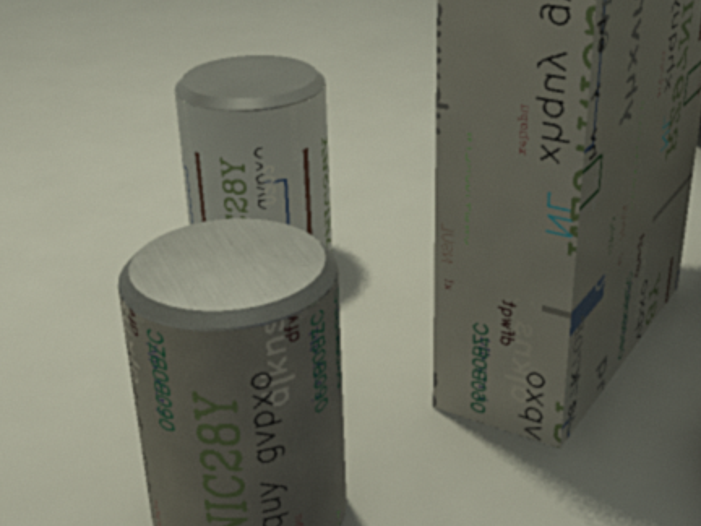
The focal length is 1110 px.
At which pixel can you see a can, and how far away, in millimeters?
(237,392), 355 millimeters

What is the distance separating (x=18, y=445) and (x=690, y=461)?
10.96 inches

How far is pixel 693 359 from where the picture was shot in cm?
51.2

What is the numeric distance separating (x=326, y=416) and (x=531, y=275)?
0.336 feet

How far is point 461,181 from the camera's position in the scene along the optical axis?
16.80 inches

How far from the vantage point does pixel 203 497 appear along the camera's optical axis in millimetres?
377

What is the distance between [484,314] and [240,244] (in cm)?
11.4

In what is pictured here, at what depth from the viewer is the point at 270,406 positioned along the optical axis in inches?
14.21

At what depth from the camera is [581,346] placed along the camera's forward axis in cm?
44.7

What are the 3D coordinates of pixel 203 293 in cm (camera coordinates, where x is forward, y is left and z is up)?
(35.6, 4.7, -1.0)

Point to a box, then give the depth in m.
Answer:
[565,146], 0.397 m

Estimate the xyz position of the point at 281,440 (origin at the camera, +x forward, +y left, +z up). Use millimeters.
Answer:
(369, 23, -59)

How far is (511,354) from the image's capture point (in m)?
0.45

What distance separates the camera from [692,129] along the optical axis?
519mm

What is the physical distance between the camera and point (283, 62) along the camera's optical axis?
0.56 metres
